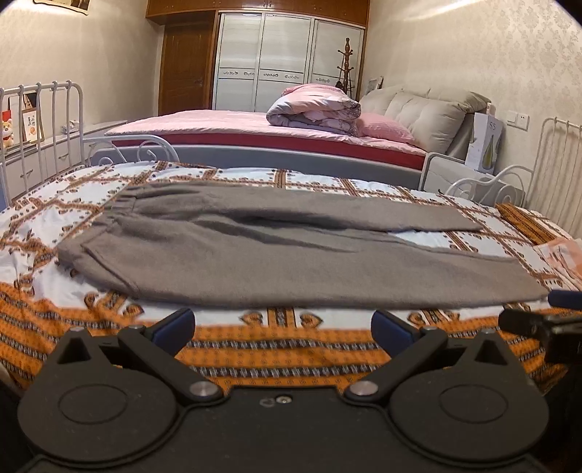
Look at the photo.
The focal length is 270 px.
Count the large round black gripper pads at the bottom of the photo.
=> Two
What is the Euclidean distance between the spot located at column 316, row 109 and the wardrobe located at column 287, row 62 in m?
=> 2.76 m.
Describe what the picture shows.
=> A grey-brown garment lies spread out on a patterned bedsheet between black gripper parts, with another bed holding folded bedding and pillows in the background.
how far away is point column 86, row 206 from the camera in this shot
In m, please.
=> 0.50 m.
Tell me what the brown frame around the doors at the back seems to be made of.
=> Wood
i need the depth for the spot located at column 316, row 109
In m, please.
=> 1.39 m.
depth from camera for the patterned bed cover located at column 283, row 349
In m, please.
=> 0.25 m.
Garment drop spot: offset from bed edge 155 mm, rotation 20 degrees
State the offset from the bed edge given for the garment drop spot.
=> 155 mm
